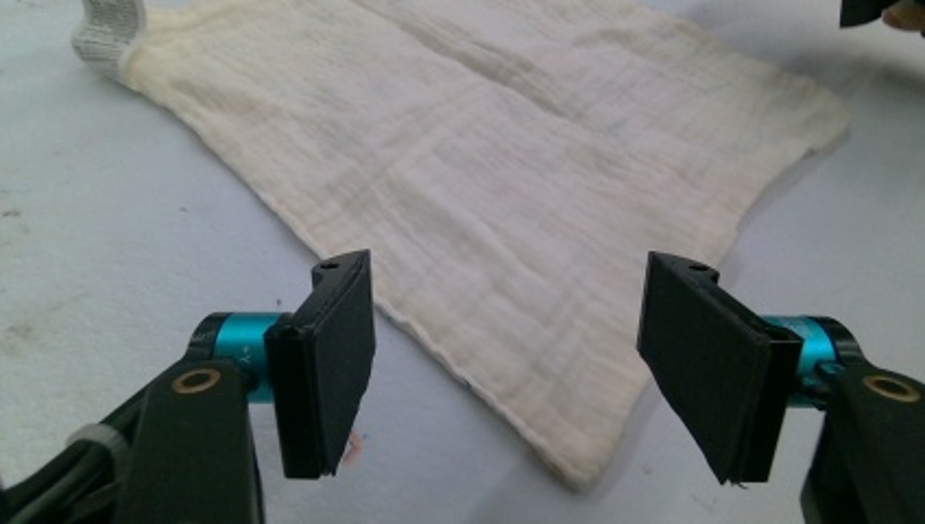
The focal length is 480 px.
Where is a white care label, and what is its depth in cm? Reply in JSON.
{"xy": [107, 36], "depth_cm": 21.4}
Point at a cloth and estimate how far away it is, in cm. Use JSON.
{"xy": [509, 140], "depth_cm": 22.9}
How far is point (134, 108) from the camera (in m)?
0.213
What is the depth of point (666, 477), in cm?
14.1
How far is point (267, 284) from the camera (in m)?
0.165
